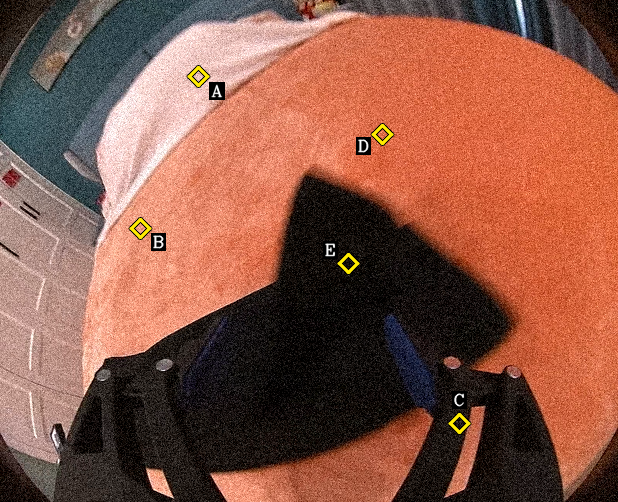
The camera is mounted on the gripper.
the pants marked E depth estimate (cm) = 17.4
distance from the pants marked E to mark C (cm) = 14.0
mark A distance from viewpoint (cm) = 64.0
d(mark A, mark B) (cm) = 60.4
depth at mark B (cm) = 53.5
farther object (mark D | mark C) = mark D
